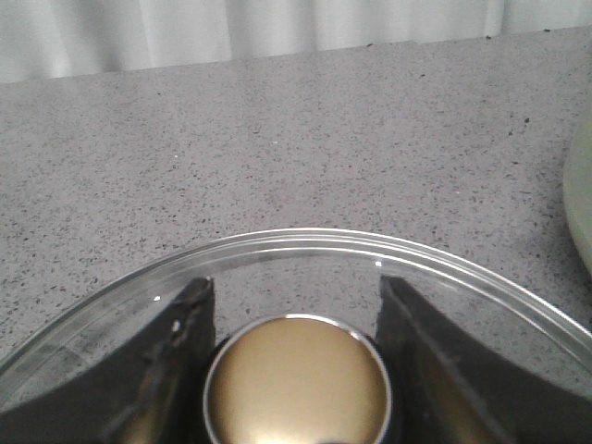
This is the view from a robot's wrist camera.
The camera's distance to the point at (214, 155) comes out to 13.1 inches.
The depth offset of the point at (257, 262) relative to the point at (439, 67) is -8.2 inches.
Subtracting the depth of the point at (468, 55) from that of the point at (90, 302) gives -10.9 inches.
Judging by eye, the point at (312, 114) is 14.8 inches from the camera.
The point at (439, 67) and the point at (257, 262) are 12.0 inches apart.
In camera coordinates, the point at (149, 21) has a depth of 19.0 inches.
